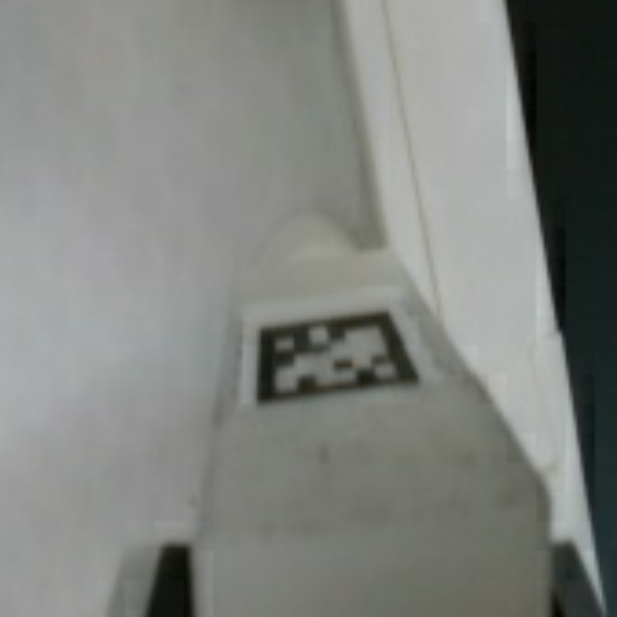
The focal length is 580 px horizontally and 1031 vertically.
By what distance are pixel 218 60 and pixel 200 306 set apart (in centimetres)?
3.3

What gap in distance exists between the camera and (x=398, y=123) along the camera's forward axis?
109 mm

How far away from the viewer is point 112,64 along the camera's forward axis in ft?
0.430

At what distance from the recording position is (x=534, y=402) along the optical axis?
0.117 meters

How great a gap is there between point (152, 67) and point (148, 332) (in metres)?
0.035

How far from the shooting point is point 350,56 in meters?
0.110

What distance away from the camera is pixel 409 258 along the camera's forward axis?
0.370 feet

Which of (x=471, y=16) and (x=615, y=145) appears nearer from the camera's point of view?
(x=471, y=16)

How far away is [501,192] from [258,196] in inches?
2.16

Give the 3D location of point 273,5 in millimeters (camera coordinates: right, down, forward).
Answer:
(-8, -39, 130)

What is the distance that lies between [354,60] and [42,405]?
0.295ft

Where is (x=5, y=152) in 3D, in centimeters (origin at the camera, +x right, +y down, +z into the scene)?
(-6.9, -2.0, 13.3)

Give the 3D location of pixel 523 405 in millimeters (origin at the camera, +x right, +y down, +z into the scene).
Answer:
(43, 11, 117)

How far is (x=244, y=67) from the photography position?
132mm

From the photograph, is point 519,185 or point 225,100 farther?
point 225,100

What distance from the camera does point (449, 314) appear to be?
115 millimetres

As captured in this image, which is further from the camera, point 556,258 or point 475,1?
point 556,258

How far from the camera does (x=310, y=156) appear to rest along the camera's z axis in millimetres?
136

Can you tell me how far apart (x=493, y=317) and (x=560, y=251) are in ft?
0.122

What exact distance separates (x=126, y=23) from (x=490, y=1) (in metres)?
0.078

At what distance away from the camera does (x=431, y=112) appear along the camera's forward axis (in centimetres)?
10.9
